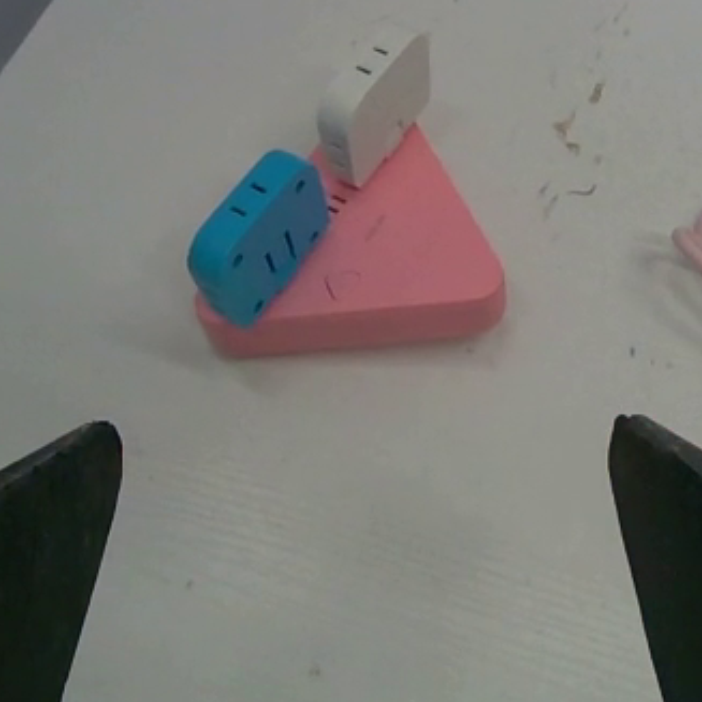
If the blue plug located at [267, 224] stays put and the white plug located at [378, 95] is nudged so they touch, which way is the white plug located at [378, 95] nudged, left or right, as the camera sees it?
left
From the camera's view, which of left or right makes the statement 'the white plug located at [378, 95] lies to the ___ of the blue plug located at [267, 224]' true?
right
